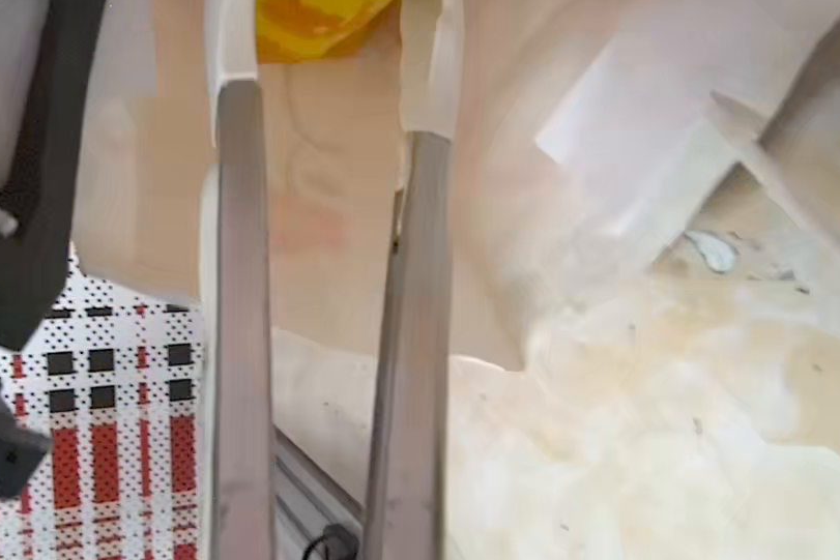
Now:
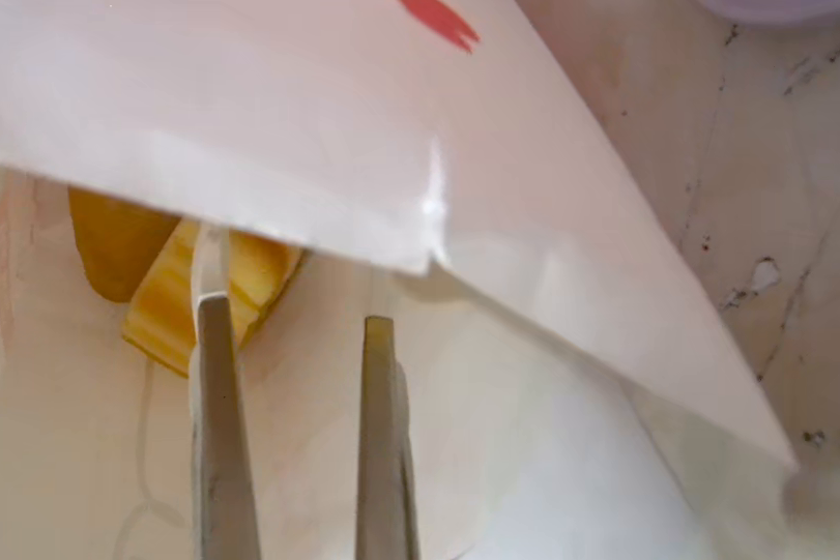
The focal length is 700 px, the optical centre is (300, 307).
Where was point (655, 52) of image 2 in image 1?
out of view
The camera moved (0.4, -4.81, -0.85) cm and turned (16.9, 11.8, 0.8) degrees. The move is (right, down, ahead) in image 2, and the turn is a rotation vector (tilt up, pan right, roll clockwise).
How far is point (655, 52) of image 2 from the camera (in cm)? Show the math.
Match in image 1: out of view, so can't triangulate
Depth ≈ 18.8 cm
